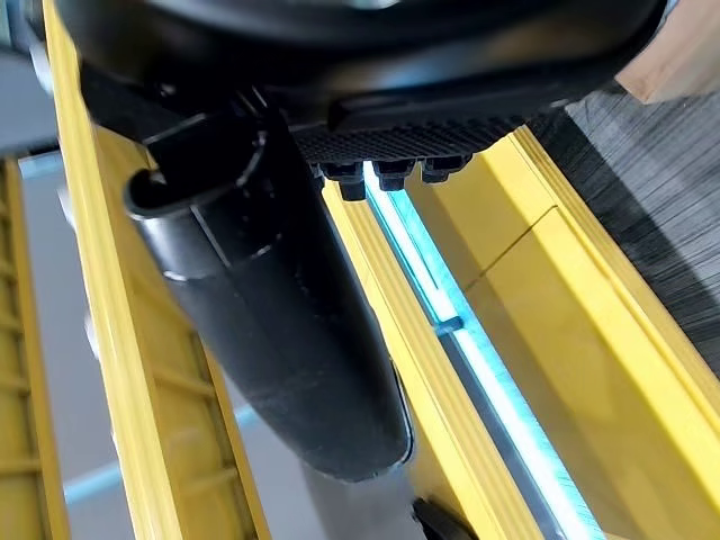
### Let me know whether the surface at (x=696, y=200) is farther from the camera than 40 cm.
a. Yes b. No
a

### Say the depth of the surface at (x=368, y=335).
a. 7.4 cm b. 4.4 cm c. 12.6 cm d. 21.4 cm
a

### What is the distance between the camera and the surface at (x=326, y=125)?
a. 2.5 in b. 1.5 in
a

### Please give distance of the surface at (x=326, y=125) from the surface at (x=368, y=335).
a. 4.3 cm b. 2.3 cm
a

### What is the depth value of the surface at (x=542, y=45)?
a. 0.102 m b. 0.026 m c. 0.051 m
c

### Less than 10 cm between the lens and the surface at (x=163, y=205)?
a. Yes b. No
a

